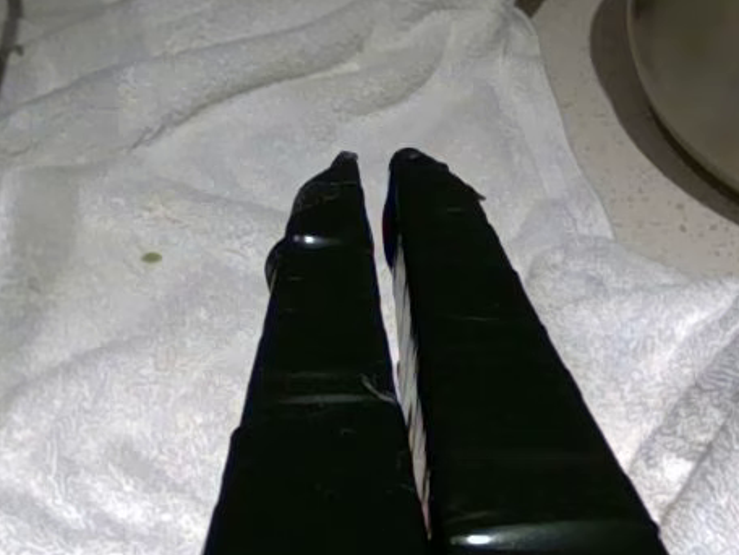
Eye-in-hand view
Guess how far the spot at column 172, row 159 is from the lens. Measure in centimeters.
The camera is 45.6 cm from the spot at column 172, row 159.

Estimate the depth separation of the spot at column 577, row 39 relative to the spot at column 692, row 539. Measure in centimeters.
Roughly 26.7 cm farther from the camera.

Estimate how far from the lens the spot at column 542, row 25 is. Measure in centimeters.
That's 56.3 cm.

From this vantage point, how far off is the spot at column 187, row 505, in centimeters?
The camera is 34.0 cm from the spot at column 187, row 505.

